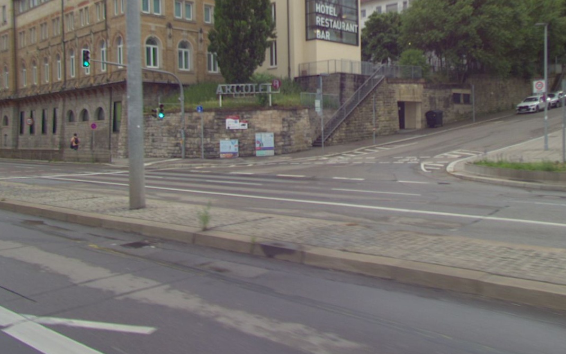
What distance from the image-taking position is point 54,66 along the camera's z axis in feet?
160

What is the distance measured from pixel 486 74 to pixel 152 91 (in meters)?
33.2

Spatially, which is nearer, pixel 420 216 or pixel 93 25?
pixel 420 216

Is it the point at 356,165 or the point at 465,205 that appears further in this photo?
the point at 356,165

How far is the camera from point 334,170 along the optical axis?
23.0 metres

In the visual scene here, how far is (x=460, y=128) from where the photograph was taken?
41374 mm

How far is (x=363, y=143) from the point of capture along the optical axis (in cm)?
3651

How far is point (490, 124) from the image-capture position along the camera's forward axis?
41402 mm

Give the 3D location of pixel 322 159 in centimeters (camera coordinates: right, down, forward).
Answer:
(222, -94, 2920)

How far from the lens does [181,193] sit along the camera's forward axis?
15168 mm

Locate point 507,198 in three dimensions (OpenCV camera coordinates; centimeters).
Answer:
(567, 53, 1319)

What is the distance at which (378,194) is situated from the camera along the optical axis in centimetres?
1440

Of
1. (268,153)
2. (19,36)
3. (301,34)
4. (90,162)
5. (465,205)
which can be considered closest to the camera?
(465,205)

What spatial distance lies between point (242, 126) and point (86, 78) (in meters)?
19.0

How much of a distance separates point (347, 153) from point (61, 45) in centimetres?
2985

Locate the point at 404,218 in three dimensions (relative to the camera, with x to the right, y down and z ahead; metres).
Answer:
(2.29, 0.74, 9.90)

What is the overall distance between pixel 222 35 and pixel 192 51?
7388 mm

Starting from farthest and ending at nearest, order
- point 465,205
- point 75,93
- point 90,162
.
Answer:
point 75,93
point 90,162
point 465,205

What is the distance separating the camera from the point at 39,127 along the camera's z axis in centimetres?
5128

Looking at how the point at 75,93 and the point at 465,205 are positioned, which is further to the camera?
the point at 75,93

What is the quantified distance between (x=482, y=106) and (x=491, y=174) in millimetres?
36514

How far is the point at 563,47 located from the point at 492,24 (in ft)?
67.1

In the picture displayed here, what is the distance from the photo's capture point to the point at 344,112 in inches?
1485
